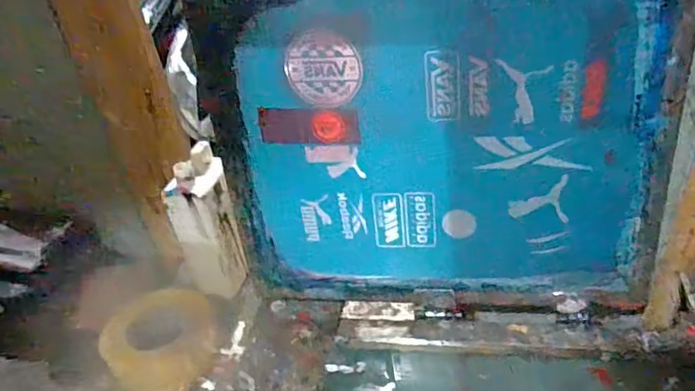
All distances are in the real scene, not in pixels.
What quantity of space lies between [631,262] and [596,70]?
26.2cm

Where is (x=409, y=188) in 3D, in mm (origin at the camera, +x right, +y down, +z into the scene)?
(81, -9, 676)

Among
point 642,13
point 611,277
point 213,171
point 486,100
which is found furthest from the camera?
point 213,171

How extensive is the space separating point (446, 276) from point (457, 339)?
9.2 centimetres

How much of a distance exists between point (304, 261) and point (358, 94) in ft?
0.838

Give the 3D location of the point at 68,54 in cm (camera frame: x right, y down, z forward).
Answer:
(-38.3, -19.8, 83.6)

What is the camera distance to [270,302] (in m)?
0.824

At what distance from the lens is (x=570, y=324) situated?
700 millimetres

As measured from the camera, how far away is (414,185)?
2.210 feet

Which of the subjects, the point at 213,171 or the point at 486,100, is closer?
the point at 486,100

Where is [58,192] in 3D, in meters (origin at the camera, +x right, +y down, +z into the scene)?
(-0.425, -0.004, 0.894)

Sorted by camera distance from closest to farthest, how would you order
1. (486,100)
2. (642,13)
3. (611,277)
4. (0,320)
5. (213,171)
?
(642,13) < (486,100) < (611,277) < (213,171) < (0,320)

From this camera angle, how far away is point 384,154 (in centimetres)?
66.3

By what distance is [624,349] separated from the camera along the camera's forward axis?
0.680 metres

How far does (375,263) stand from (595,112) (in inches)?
13.44

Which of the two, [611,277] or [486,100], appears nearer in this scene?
[486,100]

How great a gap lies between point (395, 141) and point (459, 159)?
0.079 metres

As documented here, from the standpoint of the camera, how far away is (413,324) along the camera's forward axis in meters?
0.746

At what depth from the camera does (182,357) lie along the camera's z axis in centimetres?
75.5

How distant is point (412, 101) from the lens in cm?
62.5

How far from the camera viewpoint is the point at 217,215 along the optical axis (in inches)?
30.47

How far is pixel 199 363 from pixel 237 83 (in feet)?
1.205

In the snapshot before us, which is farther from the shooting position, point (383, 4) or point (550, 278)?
point (550, 278)
